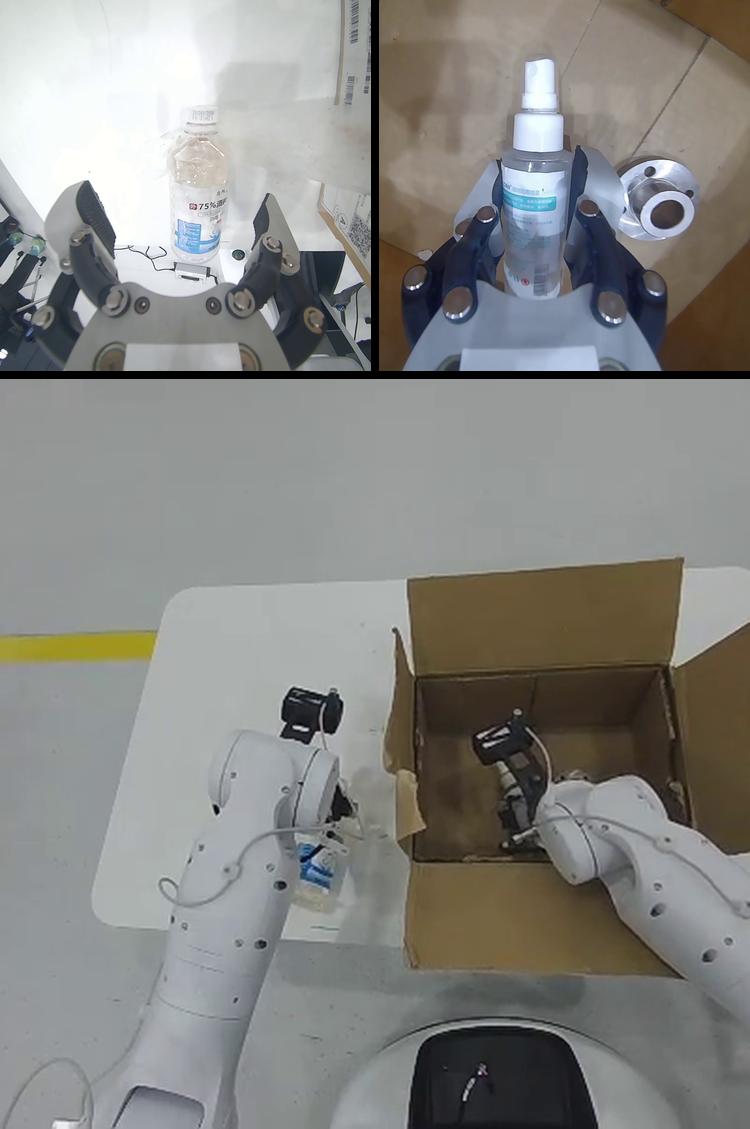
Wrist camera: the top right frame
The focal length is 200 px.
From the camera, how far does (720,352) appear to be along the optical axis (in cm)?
14.1

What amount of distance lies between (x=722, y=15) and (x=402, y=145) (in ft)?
0.635

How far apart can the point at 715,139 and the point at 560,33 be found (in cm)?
11.3

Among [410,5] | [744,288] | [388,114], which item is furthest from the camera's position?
[744,288]

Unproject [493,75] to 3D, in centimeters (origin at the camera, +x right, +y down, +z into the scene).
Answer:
(-4.2, -6.4, 10.9)

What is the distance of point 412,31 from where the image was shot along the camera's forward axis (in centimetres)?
9.6

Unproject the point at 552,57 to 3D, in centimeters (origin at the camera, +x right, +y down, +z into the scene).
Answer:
(-0.7, -7.2, 10.8)

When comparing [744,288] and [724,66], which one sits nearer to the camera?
[724,66]

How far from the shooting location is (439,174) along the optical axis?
0.128 meters

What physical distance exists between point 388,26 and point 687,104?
0.601ft

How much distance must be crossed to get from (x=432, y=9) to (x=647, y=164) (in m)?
0.154

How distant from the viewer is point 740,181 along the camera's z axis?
0.141m

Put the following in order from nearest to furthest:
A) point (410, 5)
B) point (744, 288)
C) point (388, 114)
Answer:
point (410, 5), point (388, 114), point (744, 288)

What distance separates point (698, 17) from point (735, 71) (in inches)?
1.58

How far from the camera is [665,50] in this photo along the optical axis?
0.110 metres

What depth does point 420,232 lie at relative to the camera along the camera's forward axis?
0.142 meters

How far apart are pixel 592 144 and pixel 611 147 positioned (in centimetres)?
1.2

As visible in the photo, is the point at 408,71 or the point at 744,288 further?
the point at 744,288

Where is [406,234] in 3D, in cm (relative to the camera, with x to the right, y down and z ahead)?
(-12.0, 3.8, 14.2)

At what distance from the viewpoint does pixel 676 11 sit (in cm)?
10.1

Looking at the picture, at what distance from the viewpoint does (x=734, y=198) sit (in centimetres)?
14.4

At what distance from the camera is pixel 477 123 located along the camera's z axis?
11.8cm

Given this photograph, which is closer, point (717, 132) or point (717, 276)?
point (717, 132)
